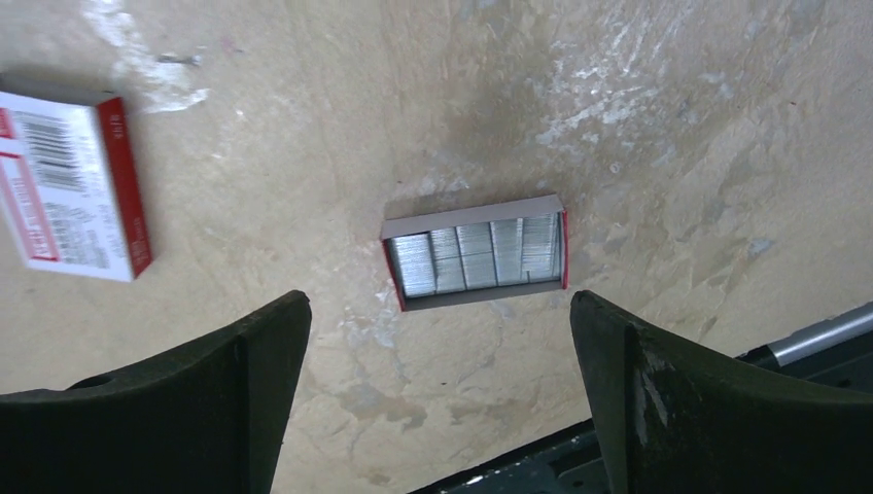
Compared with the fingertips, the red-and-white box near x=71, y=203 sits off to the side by 12.5 cm left.
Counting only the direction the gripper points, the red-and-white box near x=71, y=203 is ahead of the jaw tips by 2.6 cm.
